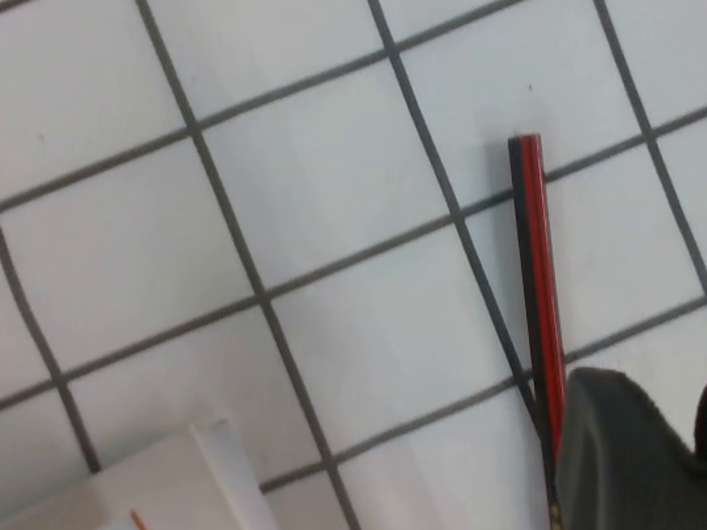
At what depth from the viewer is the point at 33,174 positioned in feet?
0.567

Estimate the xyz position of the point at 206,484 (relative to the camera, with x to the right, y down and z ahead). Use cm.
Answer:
(-3.1, 4.6, 17.0)

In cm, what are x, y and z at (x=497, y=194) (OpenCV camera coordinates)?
(3.2, -1.6, 17.9)

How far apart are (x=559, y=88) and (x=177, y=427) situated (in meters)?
0.113

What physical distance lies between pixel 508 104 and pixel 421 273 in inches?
1.67

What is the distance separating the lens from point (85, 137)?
17.3 cm

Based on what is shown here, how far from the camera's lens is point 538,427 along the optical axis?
0.589 feet

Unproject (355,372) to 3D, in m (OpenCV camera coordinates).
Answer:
(0.000, 0.024, 0.177)

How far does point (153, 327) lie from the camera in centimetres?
17.4

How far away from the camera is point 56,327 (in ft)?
0.569

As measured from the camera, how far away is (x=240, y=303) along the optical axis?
0.175m

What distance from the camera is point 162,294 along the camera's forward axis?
174mm

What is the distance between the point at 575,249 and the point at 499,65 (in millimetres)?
45

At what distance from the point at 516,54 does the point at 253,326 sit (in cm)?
8.4

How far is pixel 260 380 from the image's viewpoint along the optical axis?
175mm

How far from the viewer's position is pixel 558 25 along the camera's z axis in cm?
17.9

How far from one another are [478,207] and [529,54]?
0.036 metres
